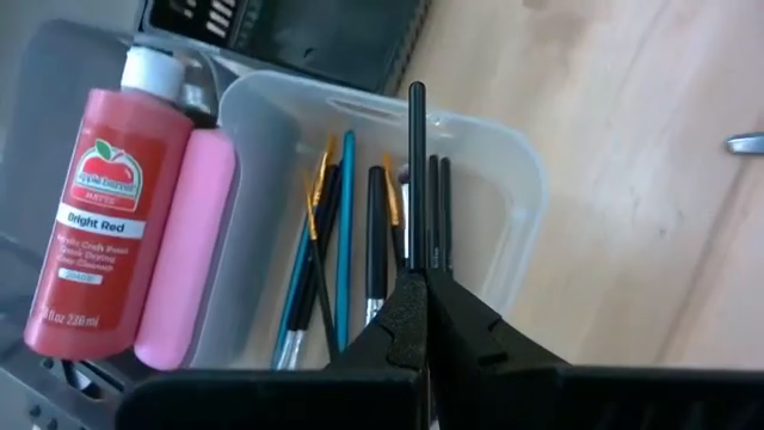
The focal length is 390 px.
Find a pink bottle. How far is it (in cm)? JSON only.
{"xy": [165, 333], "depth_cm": 20.6}
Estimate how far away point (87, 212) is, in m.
0.18
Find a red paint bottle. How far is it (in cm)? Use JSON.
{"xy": [134, 129], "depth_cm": 18.6}
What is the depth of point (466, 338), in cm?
6.7
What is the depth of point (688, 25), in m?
0.18
